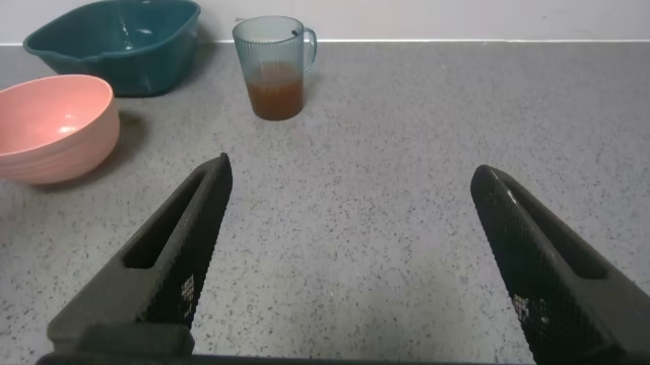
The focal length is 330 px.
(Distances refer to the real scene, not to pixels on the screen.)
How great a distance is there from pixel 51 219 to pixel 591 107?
63.1cm

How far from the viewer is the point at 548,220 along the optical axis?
90mm

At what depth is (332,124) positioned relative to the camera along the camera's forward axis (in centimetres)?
39.3

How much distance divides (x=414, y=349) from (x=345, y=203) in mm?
150

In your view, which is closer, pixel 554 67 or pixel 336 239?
pixel 336 239

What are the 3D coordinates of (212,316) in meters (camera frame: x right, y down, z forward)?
(-0.101, 0.120, 0.302)

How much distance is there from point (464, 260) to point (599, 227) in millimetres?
147

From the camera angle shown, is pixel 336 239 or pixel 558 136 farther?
pixel 558 136

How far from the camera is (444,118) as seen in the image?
1.290 ft

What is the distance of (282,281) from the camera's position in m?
0.315

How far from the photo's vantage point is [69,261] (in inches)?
12.86

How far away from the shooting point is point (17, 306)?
309mm

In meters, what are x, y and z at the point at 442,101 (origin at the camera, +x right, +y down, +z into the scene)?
(0.147, -0.104, 0.404)

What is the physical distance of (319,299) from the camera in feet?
1.007

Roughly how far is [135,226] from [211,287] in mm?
107

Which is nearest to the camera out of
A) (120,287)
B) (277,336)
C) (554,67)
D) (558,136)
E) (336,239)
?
(120,287)

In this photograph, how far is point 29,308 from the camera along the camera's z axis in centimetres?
30.7

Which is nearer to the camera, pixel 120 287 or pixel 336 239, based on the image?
pixel 120 287

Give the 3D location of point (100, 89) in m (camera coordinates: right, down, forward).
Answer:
(-0.252, -0.110, 0.370)

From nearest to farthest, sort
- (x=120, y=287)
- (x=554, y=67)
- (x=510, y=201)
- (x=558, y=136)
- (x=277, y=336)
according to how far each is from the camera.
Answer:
(x=120, y=287), (x=510, y=201), (x=277, y=336), (x=558, y=136), (x=554, y=67)

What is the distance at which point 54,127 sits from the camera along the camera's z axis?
39.0 centimetres

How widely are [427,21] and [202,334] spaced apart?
0.490 m

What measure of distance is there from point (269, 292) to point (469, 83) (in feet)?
1.139
